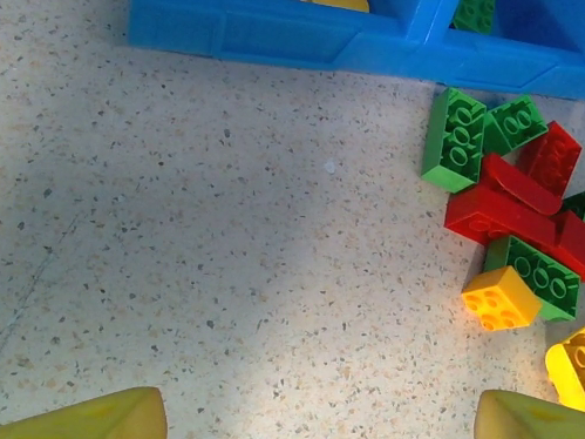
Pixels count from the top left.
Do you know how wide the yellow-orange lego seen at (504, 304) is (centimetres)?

3.4

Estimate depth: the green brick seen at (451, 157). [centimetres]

28.6

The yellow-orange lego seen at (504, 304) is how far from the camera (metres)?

0.264

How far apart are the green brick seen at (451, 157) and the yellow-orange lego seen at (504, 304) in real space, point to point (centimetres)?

9.5

